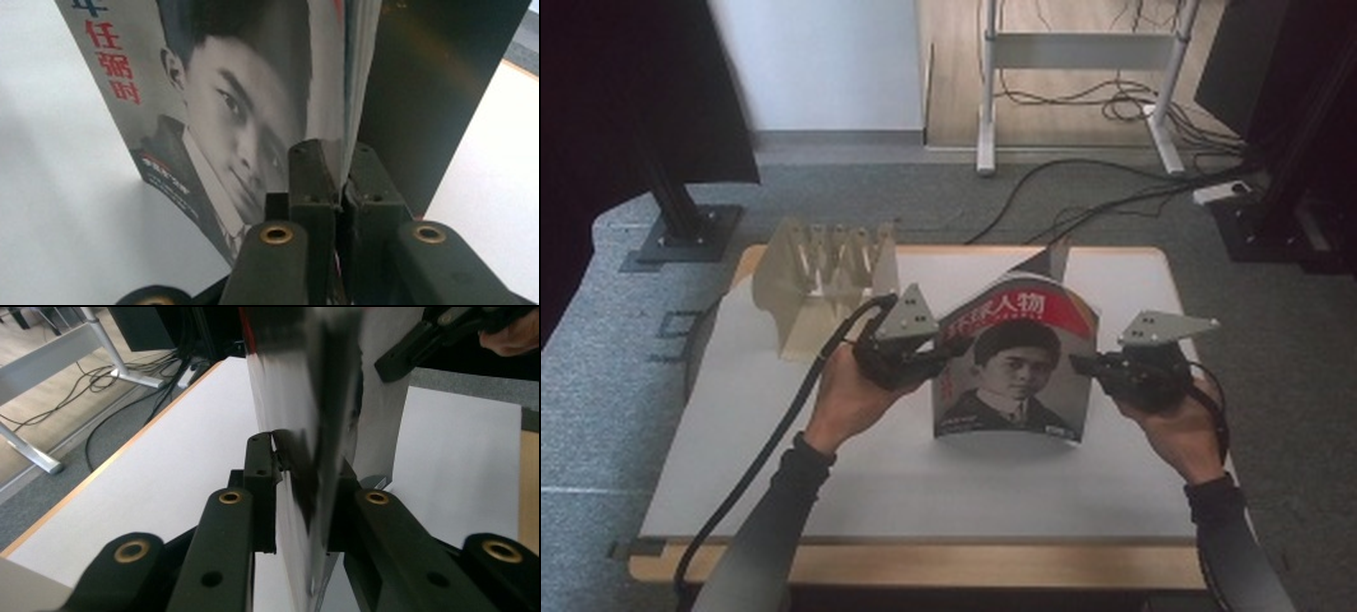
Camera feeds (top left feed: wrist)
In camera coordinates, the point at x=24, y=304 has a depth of 25.6 cm.
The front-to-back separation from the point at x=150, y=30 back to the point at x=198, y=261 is 10.1 cm.
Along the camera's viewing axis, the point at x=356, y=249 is 7.7 cm out.
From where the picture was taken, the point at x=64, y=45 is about 44.1 cm away.
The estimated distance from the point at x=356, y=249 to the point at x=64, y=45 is 45.9 cm.
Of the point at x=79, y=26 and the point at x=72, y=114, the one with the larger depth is the point at x=72, y=114.
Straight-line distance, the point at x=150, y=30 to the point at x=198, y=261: 16.2 cm.
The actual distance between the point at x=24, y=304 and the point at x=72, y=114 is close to 17.4 cm.
